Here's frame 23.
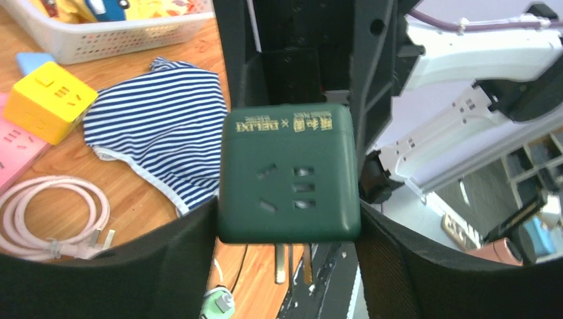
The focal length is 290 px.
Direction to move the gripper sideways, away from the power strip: right.
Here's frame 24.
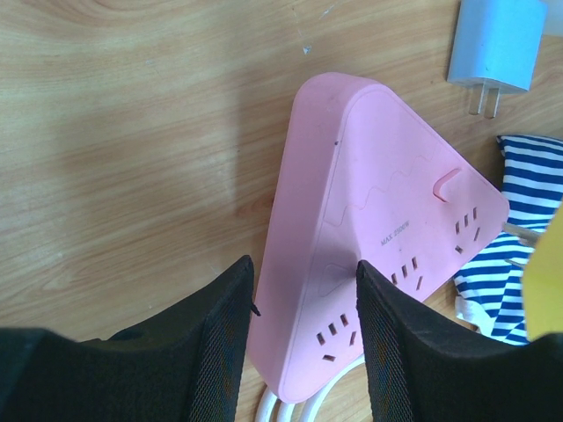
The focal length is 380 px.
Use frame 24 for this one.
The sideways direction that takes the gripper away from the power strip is left.
